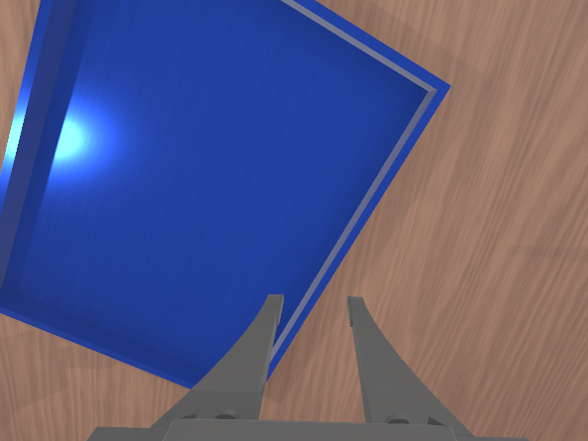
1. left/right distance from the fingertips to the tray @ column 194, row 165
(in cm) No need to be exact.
left by 7 centimeters
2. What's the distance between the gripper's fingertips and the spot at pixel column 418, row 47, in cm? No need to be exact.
14 centimeters
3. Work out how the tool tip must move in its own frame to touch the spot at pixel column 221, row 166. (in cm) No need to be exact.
left by 6 centimeters; up by 4 centimeters; forward by 8 centimeters
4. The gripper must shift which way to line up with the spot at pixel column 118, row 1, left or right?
left
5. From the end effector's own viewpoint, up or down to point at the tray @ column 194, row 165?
up
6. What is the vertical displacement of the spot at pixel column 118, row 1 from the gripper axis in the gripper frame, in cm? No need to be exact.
up by 13 centimeters
